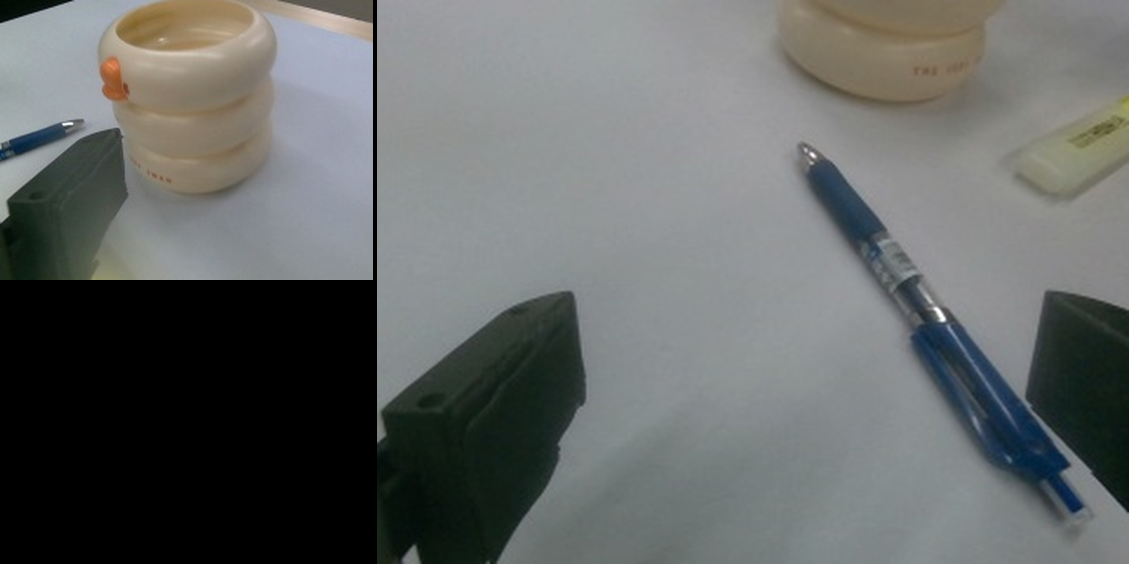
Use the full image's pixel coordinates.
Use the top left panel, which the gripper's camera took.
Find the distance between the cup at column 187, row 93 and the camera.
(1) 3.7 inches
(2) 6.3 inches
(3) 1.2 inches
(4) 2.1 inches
2
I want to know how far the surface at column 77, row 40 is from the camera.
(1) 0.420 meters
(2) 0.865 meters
1
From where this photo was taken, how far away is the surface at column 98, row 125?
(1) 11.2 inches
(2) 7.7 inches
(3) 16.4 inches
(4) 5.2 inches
1
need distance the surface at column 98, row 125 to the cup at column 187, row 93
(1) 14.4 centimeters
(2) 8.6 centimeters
1
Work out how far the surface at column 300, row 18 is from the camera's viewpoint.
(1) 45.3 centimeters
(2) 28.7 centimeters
1
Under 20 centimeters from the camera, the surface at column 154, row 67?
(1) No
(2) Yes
2
